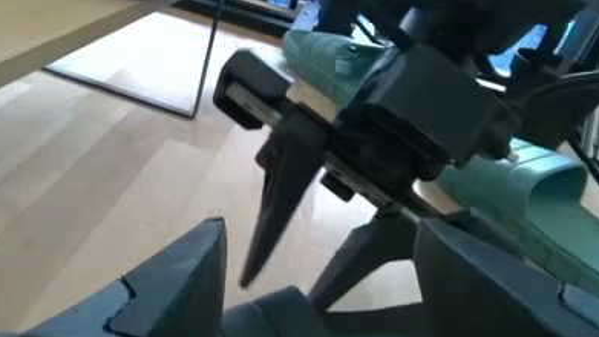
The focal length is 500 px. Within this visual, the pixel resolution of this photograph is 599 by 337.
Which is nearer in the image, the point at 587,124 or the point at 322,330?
the point at 322,330

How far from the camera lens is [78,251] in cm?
30.4

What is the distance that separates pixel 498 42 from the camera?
25.5 centimetres

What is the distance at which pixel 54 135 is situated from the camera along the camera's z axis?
39.8 centimetres

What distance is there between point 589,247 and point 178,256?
1.410ft

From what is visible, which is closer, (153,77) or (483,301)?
(483,301)

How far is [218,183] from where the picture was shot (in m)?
0.406

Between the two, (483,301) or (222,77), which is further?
(222,77)

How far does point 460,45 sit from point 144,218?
0.233 metres

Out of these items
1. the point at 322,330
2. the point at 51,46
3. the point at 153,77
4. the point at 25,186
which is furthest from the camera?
the point at 153,77

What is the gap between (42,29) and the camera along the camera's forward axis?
209 mm

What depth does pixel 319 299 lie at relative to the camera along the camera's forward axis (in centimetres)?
25.6

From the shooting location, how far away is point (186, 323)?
7.4 cm

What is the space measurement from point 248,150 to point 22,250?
0.719 ft

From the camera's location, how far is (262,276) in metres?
0.332

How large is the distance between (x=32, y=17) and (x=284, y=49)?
0.473 m

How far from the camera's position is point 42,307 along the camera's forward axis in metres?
0.264

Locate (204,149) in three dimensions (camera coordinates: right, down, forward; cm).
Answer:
(-8.6, -1.7, 44.1)

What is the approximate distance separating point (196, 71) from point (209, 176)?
0.696 ft

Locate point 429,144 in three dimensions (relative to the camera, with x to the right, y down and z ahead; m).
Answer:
(0.059, -0.011, 0.232)

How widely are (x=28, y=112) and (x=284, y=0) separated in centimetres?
73.0

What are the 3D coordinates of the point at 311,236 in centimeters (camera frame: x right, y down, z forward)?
(0.9, 5.2, 38.3)

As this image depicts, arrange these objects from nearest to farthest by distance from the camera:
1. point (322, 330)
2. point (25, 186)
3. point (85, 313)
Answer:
1. point (85, 313)
2. point (322, 330)
3. point (25, 186)
